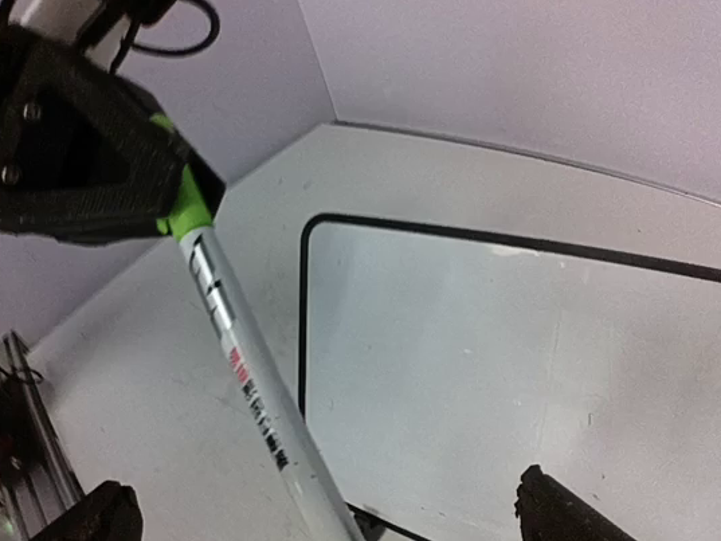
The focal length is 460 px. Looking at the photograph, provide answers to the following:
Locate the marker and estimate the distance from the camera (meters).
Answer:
[261,399], 0.101 meters

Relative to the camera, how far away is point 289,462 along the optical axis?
9.7 centimetres

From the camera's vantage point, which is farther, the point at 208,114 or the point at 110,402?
the point at 208,114

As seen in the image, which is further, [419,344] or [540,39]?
[540,39]

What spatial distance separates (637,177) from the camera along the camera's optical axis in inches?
22.37

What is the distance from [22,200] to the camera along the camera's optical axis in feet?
0.380

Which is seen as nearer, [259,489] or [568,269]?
[568,269]

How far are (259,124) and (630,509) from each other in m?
0.824

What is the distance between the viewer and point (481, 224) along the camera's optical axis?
550mm

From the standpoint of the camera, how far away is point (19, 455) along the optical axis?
0.417 meters

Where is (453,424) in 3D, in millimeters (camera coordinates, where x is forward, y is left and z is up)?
(257, -55, -89)

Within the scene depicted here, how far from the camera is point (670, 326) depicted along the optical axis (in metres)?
0.184

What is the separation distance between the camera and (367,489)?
11.54 inches

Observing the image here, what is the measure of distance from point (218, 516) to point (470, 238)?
31.0 cm

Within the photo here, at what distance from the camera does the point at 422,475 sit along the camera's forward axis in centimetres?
27.1

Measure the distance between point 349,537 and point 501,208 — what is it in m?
0.522

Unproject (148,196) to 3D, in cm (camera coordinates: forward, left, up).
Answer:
(11.1, 5.5, 2.0)

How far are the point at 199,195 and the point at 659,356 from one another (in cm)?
20.9
